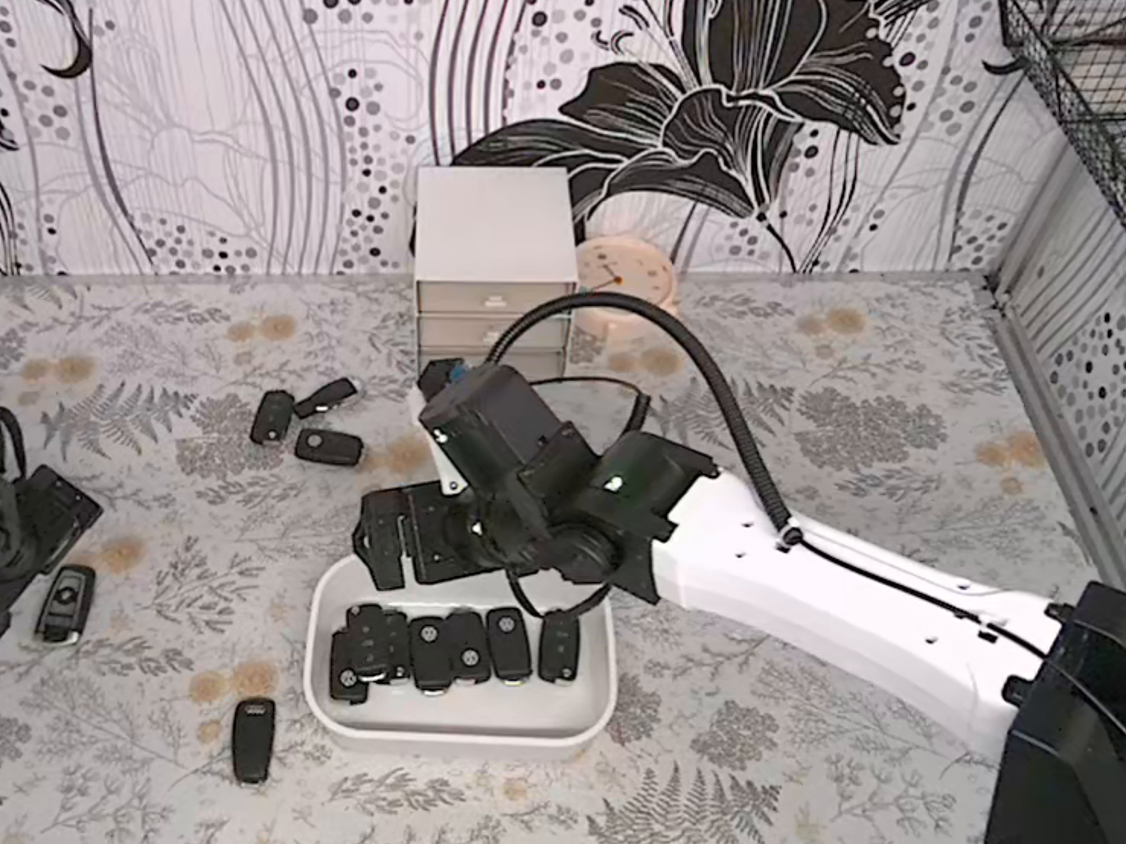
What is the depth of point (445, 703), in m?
0.926
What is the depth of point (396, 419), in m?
1.117
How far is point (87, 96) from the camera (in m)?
1.094
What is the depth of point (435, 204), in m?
1.099
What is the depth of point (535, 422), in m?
0.637
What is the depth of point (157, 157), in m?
1.147
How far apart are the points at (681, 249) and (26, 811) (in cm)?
85.8
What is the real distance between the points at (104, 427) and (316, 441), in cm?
21.8
